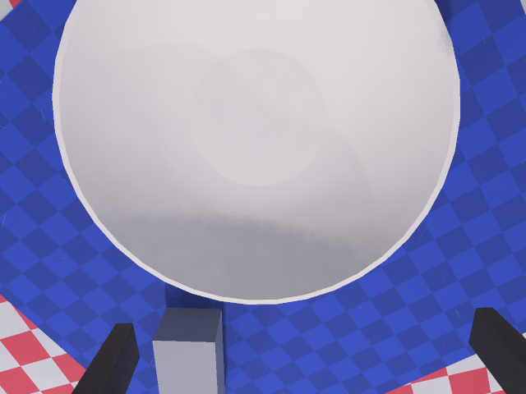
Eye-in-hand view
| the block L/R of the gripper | Left |
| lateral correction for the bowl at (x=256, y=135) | Left |
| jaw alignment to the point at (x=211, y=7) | Left: 35 millimetres and up: 92 millimetres |
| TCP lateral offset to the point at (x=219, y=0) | Left: 31 millimetres |
